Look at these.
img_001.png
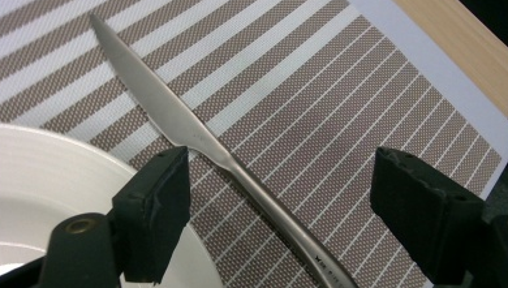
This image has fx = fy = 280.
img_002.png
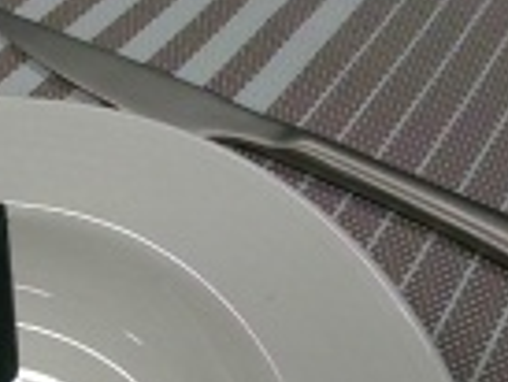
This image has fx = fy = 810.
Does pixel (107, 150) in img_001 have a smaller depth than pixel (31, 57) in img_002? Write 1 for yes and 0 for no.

1

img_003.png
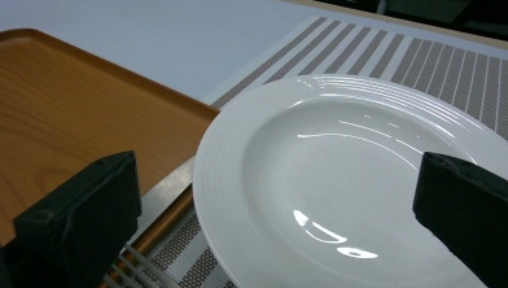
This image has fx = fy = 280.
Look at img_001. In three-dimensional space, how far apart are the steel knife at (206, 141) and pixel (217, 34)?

Approx. 75 millimeters.

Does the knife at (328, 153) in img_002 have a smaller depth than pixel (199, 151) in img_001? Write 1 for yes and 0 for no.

0

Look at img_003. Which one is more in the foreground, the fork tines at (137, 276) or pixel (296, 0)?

The fork tines at (137, 276).

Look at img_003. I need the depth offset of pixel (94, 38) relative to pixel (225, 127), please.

Approx. 182 millimeters.

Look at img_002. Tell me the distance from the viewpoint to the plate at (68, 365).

Approx. 176 millimeters.

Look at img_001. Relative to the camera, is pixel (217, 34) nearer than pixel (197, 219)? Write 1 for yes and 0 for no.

0

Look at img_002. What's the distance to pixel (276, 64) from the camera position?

Approx. 261 millimeters.

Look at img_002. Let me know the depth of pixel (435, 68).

Approx. 261 millimeters.

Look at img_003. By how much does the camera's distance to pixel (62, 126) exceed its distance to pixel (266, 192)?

Approx. 56 millimeters.

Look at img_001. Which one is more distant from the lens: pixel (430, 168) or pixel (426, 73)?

Pixel (426, 73).

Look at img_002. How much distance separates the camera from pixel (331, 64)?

Approx. 261 millimeters.

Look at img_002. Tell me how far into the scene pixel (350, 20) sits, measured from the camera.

Approx. 277 millimeters.

